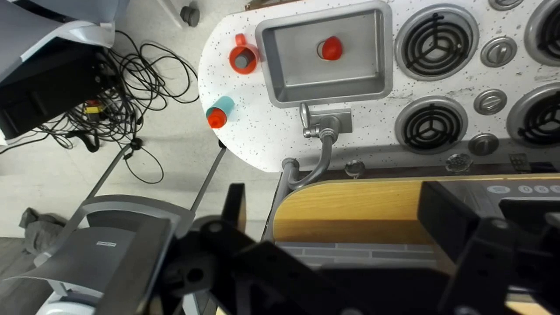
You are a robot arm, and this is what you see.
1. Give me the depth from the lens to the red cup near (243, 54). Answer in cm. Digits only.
60.1
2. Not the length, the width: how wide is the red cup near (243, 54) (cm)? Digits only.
5.5
